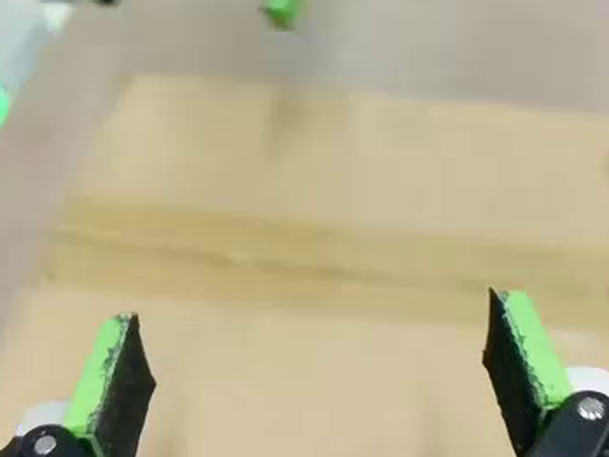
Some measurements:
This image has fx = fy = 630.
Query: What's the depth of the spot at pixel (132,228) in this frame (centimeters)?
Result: Roughly 28.1 centimeters.
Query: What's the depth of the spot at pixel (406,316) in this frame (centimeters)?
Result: Roughly 26.0 centimeters.
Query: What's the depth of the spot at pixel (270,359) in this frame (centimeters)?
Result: Roughly 24.5 centimeters.
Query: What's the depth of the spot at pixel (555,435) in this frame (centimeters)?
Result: Roughly 9.1 centimeters.
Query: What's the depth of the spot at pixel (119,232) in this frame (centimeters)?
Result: Roughly 28.0 centimeters.
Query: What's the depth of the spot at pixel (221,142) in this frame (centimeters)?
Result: Roughly 31.7 centimeters.
